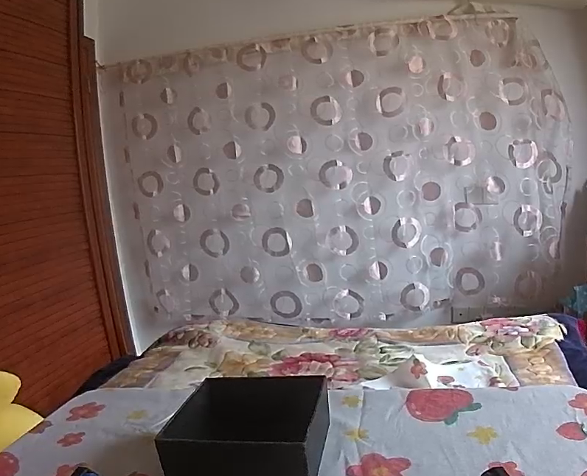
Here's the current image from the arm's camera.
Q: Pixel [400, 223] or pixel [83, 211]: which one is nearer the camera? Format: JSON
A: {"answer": "pixel [83, 211]"}
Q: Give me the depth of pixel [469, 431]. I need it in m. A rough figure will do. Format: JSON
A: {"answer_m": 0.4}
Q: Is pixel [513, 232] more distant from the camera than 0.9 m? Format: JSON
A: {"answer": true}
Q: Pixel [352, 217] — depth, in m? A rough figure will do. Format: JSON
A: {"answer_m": 2.2}
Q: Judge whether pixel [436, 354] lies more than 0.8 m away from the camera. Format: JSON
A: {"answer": true}
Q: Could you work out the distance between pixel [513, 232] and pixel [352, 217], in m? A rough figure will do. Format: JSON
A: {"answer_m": 0.8}
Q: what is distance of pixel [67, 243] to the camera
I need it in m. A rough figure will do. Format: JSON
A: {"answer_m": 1.3}
